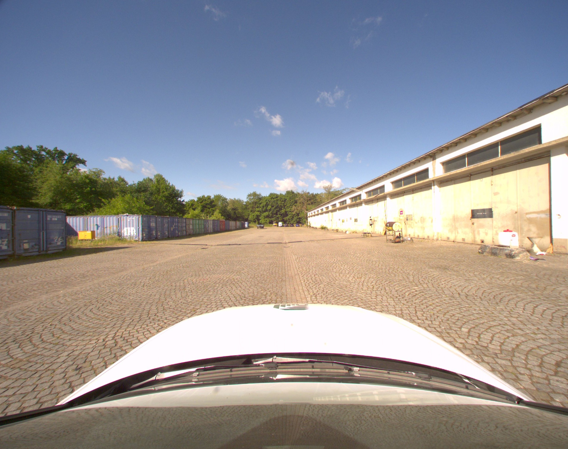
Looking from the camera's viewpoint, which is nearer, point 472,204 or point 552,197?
point 552,197

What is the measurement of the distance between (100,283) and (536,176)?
15.6 metres

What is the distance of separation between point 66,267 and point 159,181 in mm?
65581

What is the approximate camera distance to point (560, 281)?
4485 millimetres

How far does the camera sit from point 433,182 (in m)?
13.6

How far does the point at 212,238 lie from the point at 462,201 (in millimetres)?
22309

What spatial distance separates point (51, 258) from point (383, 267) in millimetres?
16053

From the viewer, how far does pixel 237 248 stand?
554 inches

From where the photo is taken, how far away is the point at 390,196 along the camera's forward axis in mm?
19353

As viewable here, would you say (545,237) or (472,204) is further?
(472,204)

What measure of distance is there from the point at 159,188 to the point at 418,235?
65214mm

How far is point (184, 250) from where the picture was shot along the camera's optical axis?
1412 cm

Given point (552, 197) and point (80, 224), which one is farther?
point (80, 224)

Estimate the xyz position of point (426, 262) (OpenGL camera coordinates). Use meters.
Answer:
(4.60, -1.28, -7.08)

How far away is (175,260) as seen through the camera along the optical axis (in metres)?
10.1

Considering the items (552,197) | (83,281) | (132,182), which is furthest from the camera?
(132,182)

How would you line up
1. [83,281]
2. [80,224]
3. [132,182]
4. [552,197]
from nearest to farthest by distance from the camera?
[83,281] < [552,197] < [80,224] < [132,182]

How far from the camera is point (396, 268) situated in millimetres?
6525

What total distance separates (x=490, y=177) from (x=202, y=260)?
13.9 m

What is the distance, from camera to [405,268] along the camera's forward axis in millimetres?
6406

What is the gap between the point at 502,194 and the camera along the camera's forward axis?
9.58 meters

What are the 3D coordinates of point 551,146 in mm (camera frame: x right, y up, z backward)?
(9486, 2722, -7652)

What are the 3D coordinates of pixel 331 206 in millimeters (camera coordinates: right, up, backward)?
(8752, 3363, -43073)
